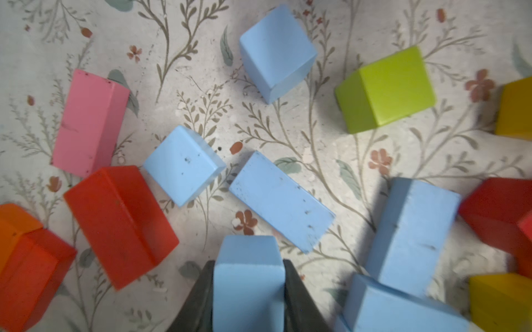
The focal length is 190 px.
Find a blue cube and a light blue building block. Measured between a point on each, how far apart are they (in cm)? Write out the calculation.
Blue cube: pixel (248, 282), depth ≈ 7.5 cm
Light blue building block: pixel (183, 164), depth ≈ 10.6 cm
Difference across the image ≈ 5.8 cm
Depth difference = 10.6 - 7.5 = 3.1 cm
Distance = sqrt(difference across the image^2 + depth difference^2) = sqrt(5.8^2 + 3.1^2) = 6.6 cm
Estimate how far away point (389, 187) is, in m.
0.116
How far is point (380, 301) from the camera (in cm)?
10.9
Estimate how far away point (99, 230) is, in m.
0.104
